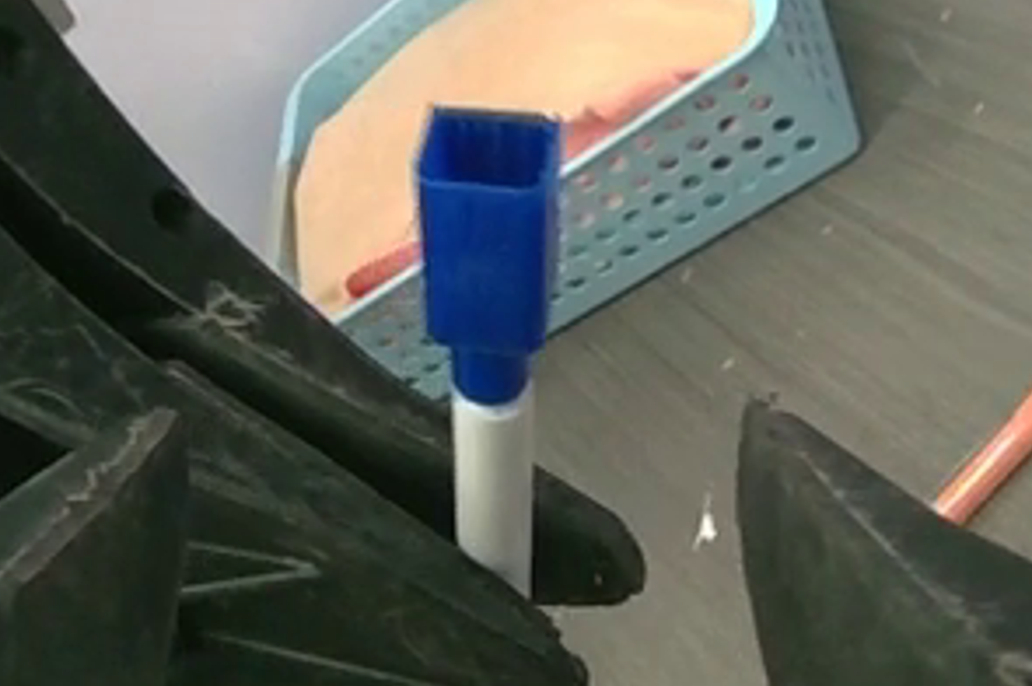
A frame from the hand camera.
How does the blue basket at (757, 127) compare with the blue pen cap at (484, 176) in distance from the camera? Answer closer or farther.

farther

With the blue basket at (757, 127) as the reference, is the blue pen cap at (484, 176) to its left or right in the image?

left

